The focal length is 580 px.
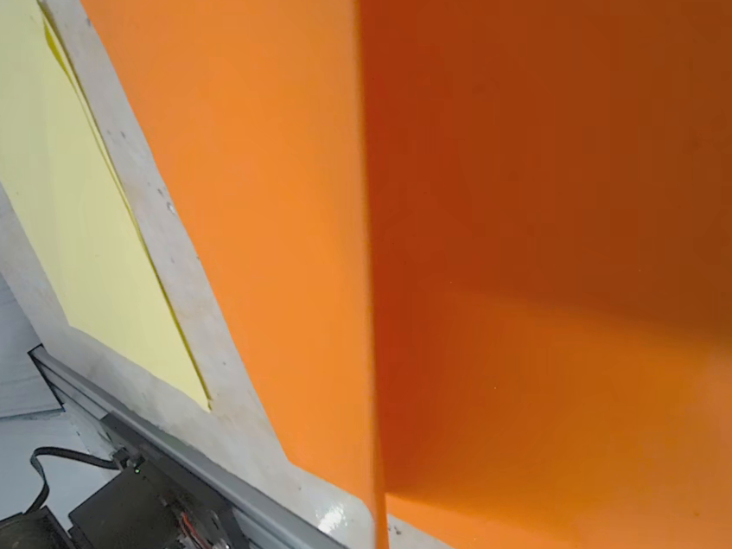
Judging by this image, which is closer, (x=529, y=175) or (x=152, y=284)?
(x=529, y=175)

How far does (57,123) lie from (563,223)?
0.777 feet

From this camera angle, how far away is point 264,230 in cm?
17.7

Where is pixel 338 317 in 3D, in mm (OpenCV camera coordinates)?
(-8, 12, 172)

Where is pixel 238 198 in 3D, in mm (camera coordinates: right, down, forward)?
(-39, -22, 179)

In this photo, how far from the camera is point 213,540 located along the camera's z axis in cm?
39.2

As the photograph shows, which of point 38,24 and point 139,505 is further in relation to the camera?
point 139,505

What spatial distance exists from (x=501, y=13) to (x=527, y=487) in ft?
0.35

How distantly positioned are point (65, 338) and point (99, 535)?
169 millimetres

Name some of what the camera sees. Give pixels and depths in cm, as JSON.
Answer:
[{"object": "orange sheet", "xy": [260, 115], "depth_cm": 14.9}]

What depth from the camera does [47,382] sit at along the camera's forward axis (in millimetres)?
641

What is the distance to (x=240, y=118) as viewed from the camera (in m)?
0.16

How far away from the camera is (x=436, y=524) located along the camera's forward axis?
190mm

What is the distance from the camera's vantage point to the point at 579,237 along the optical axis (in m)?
0.10

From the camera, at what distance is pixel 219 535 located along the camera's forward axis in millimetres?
375

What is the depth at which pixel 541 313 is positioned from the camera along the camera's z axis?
116 millimetres

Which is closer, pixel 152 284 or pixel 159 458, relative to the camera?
pixel 152 284
